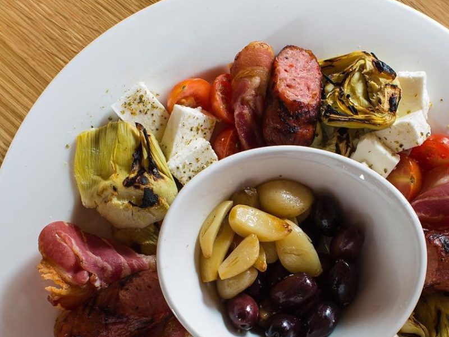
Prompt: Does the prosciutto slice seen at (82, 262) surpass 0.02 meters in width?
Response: yes

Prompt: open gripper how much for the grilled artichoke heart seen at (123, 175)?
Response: 0.048 meters

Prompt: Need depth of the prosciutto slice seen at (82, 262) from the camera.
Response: 0.441 meters

